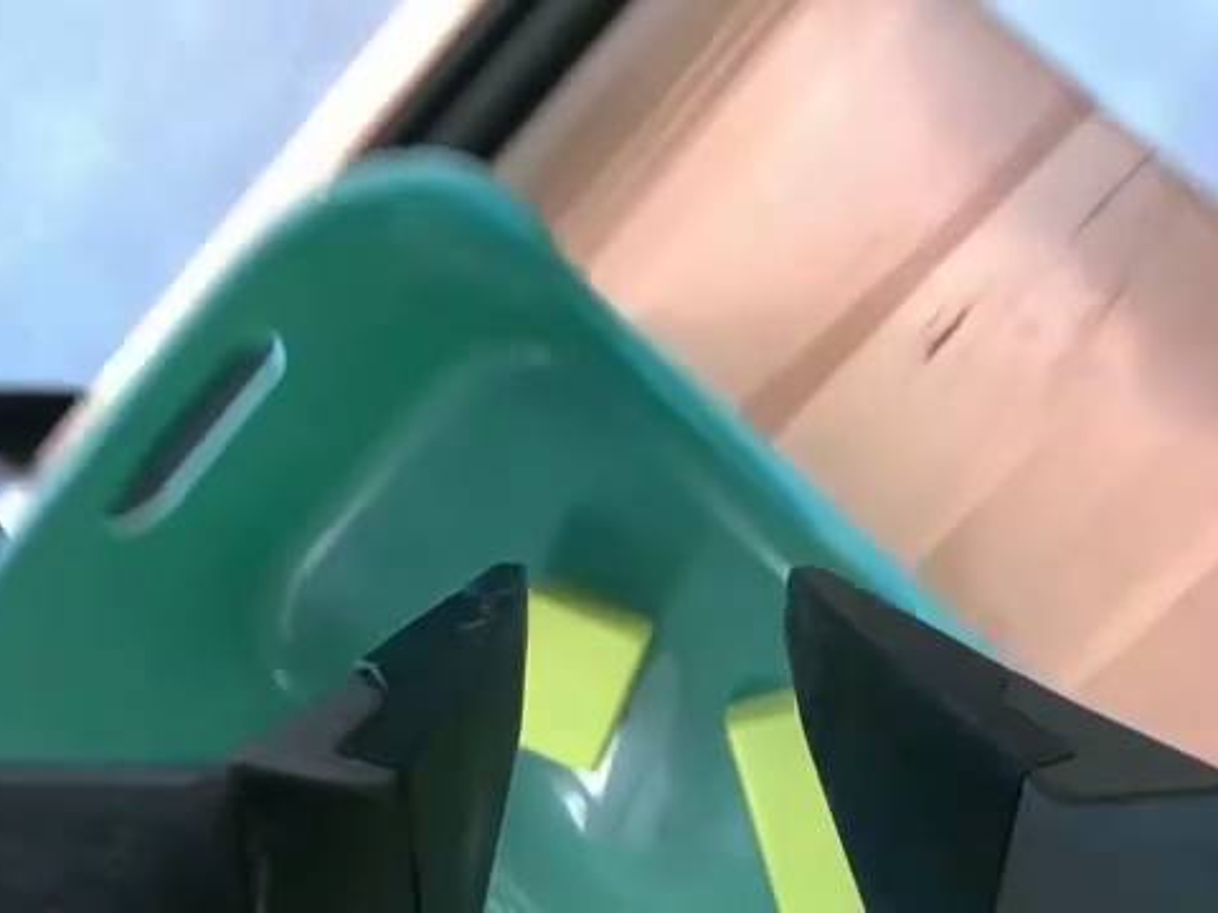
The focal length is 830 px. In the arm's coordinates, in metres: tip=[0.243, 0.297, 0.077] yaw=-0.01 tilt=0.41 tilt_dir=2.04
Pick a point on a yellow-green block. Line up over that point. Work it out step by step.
Yellow-green block: at (587, 637)
Where the gripper would land: (713, 551)
Offset right in the picture ≈ -0.026 m
Offset up in the picture ≈ -0.017 m
Picture right, in the arm's axes = (cos(yaw), sin(yaw)) = (cos(-0.01), sin(-0.01)) = (1.000, -0.010)
Picture up, in the arm's axes = (-sin(yaw), cos(yaw)) = (0.010, 1.000)
Move = offset right × picture right + offset up × picture up = -0.026 × (1.000, -0.010) + (-0.017) × (0.010, 1.000) = (-0.026, -0.017) m
Target = tip + move = (0.243, 0.297) + (-0.026, -0.017) = (0.217, 0.280) m
Length of the move = √((-0.026)² + (-0.017)²) = 0.031 m
Lined up to begin with (within 0.02 m)? 0.031 ≥ 0.02, so no
